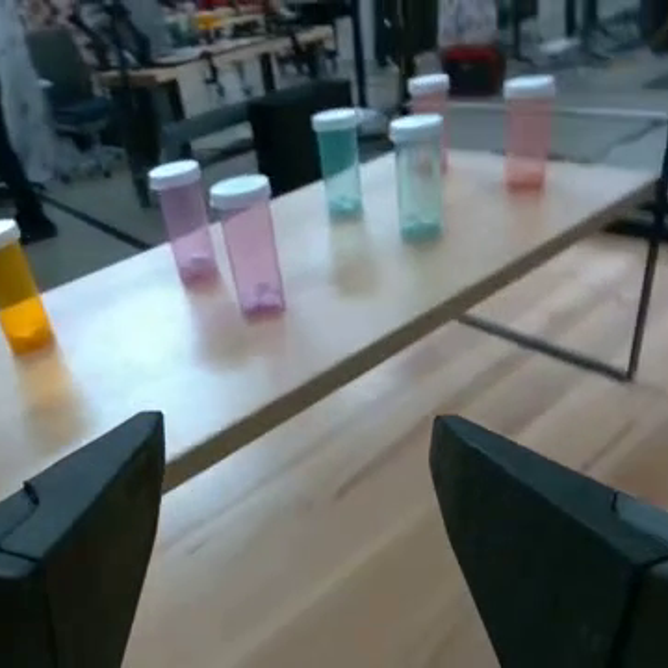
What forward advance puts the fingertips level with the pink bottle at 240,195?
roughly 6 in
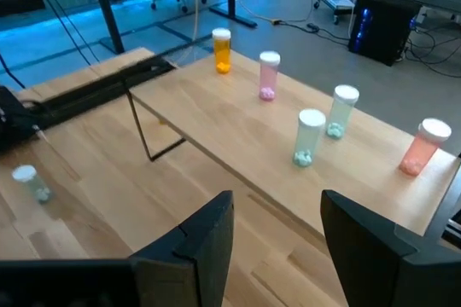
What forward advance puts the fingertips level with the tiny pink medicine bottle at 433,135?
roughly 6 in
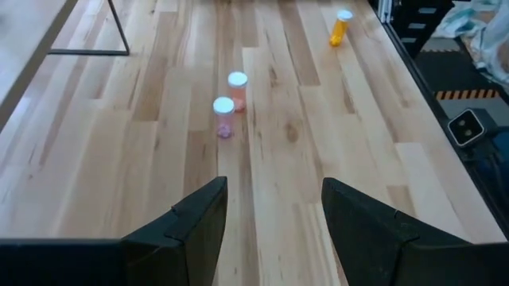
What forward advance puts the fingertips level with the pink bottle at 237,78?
roughly 10 in
